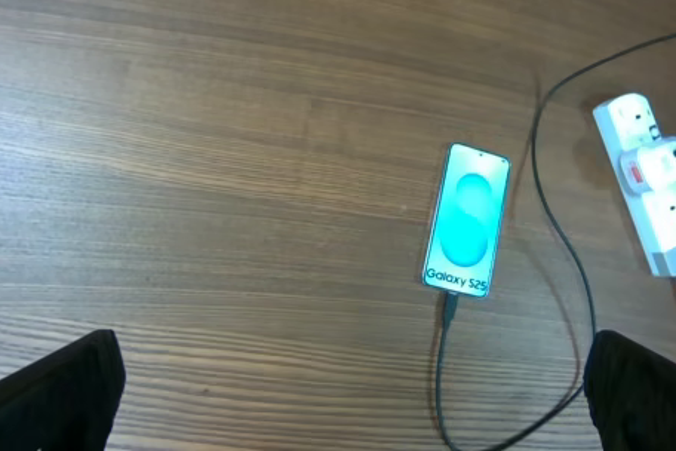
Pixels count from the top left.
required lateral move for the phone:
right
